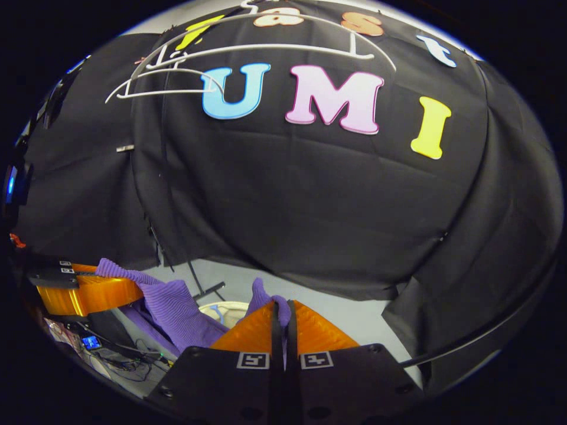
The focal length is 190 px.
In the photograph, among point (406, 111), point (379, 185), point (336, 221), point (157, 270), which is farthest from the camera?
point (157, 270)

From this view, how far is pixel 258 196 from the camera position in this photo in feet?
2.782

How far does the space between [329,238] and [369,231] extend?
196 mm

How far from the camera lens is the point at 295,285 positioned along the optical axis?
3.663ft

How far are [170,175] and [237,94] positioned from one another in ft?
2.007

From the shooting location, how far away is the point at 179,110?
2.237 ft

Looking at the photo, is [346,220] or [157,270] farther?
[157,270]

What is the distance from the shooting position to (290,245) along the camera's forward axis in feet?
3.190

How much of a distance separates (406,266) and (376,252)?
0.281 meters

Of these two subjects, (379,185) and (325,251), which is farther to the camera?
(325,251)

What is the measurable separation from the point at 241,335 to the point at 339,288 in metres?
1.141

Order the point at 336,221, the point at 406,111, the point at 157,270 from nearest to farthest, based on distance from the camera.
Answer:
1. the point at 406,111
2. the point at 336,221
3. the point at 157,270

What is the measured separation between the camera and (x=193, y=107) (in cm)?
66.4

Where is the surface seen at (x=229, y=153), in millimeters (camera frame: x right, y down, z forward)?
(-234, -290, 762)

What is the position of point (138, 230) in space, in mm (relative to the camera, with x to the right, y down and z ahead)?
(-1035, 137, 1054)

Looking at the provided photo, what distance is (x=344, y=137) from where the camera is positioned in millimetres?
601

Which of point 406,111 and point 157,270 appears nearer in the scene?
point 406,111

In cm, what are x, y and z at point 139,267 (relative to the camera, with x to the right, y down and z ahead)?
(-110.5, 46.4, 107.6)

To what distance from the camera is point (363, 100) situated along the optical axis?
19.40 inches

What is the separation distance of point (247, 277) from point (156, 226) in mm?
723

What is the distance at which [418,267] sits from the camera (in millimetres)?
912

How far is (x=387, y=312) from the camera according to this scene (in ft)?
3.177

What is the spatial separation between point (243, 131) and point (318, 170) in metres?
0.346
